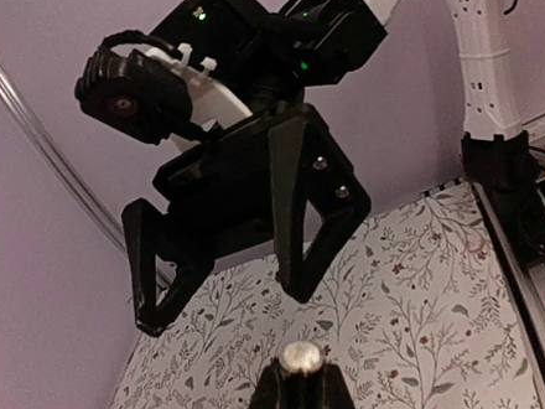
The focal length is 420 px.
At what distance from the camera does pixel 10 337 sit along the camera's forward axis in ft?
2.028

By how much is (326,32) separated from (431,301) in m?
0.388

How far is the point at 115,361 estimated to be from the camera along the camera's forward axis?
797mm

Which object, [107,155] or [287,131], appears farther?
[107,155]

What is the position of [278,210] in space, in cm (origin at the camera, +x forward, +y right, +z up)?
(17.5, 0.2, -0.2)

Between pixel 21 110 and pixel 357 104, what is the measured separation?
0.689m

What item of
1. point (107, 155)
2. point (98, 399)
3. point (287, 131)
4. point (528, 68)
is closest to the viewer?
point (287, 131)

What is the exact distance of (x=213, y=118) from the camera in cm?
22.5

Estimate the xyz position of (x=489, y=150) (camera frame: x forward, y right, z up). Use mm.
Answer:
(451, 256, 60)

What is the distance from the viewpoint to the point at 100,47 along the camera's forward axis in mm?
174

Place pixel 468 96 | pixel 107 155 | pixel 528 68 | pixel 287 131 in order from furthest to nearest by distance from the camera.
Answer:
1. pixel 107 155
2. pixel 528 68
3. pixel 468 96
4. pixel 287 131

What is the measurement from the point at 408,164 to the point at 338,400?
719 mm

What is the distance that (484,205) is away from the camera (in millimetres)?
591

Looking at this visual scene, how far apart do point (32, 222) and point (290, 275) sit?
761 mm

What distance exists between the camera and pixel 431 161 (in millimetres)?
739

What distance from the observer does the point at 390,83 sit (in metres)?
0.669

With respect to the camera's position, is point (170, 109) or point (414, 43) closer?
point (170, 109)

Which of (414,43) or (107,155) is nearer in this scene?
(414,43)

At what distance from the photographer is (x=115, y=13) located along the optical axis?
25.96 inches

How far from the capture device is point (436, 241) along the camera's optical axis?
0.601 metres

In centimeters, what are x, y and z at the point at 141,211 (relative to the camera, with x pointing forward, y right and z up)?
(23.5, -7.5, -0.5)

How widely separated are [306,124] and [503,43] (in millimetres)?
358

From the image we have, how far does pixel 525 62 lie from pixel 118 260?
3.019ft
